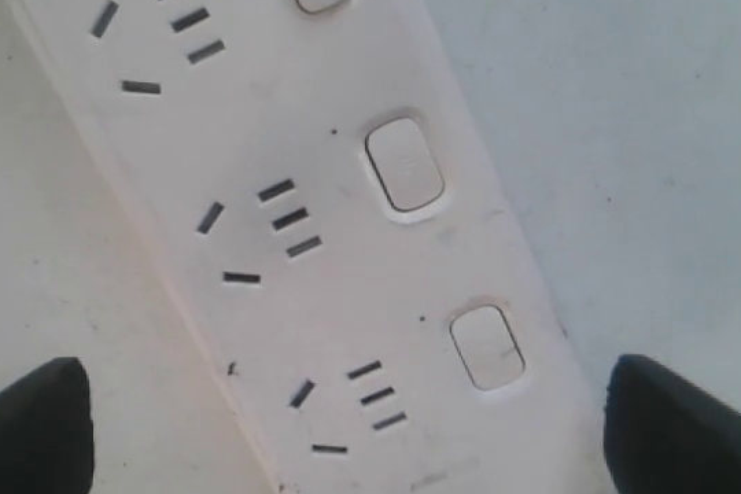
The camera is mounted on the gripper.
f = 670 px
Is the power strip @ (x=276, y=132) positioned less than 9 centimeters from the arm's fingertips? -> Yes
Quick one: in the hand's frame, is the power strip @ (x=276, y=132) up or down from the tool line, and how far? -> Up 4.2 centimeters
